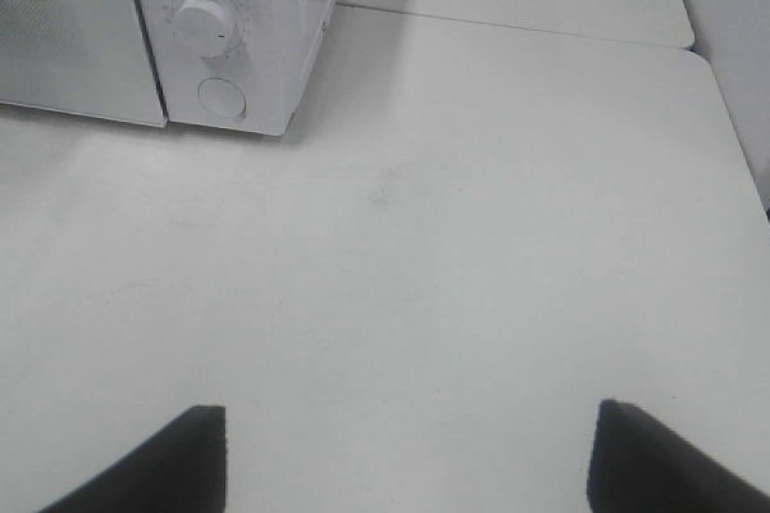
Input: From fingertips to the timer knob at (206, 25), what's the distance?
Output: ~38.8 cm
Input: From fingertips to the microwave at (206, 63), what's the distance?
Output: ~42.2 cm
